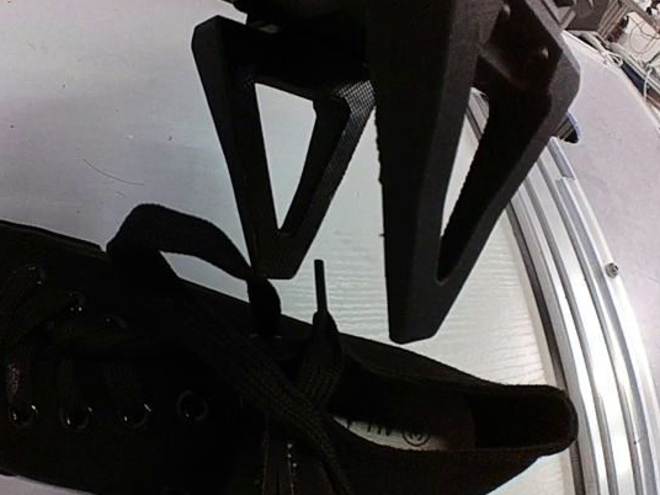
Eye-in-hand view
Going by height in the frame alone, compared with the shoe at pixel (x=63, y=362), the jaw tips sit lower.
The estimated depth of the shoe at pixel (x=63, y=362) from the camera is 0.10 m.
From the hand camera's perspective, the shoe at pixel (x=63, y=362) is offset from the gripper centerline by 0.01 m up.
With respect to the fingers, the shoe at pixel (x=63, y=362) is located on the left.
